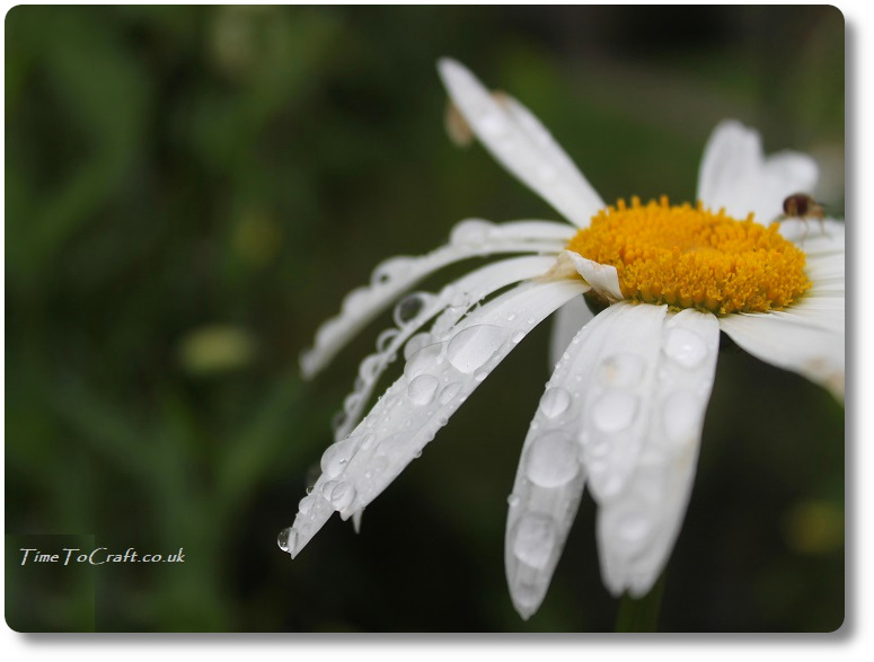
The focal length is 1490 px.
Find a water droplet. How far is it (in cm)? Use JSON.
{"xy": [681, 418], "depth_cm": 11.4}
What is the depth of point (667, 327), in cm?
12.6
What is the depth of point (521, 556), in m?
0.115
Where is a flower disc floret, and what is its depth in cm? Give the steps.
Pixel: (694, 257)
Edge pixels: (576, 235), (809, 280)
Span in pixels = √((809 - 576)² + (280 - 235)²) = 237 px
Physical span ≈ 2.2 cm
Distance from the camera = focal length × physical span / span in pixels = 1490 × 2.2 / 237 = 13.8 cm
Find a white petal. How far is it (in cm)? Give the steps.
Pixel: (565, 448)
Edge pixels: (513, 603), (624, 303)
Span in pixels = √((624 - 513)² + (603 - 303)²) = 320 px
Physical span ≈ 2.5 cm
Distance from the camera = focal length × physical span / span in pixels = 1490 × 2.5 / 320 = 11.6 cm
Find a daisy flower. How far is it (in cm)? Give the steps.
Pixel: (603, 353)
Edge pixels: (283, 533), (838, 222)
Span in pixels = √((838 - 283)² + (533 - 222)²) = 636 px
Physical span ≈ 5.6 cm
Distance from the camera = focal length × physical span / span in pixels = 1490 × 5.6 / 636 = 13.1 cm
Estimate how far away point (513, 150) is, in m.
0.163
